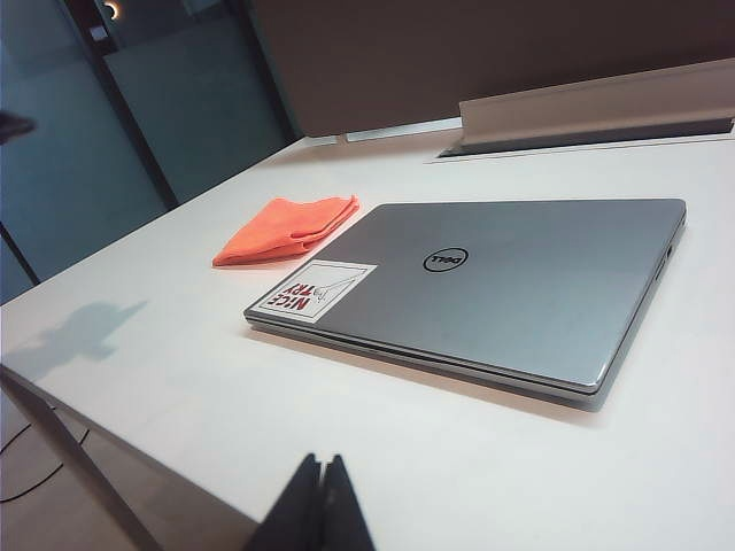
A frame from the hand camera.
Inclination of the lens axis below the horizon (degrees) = 26
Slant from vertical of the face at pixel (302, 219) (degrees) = 85
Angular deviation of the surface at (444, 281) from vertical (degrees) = 89
